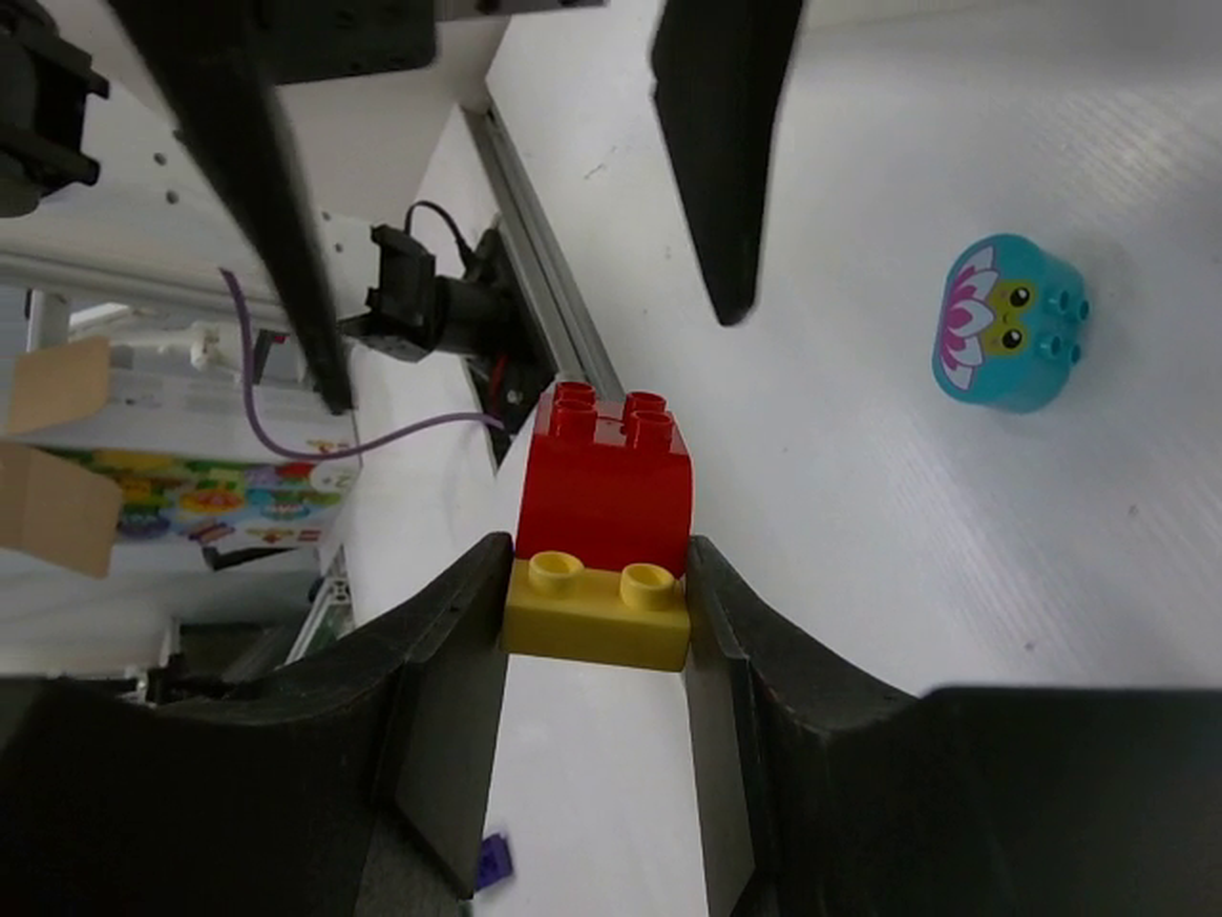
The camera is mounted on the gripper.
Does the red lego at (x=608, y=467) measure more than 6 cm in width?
nope

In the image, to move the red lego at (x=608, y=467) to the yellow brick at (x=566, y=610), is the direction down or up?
down

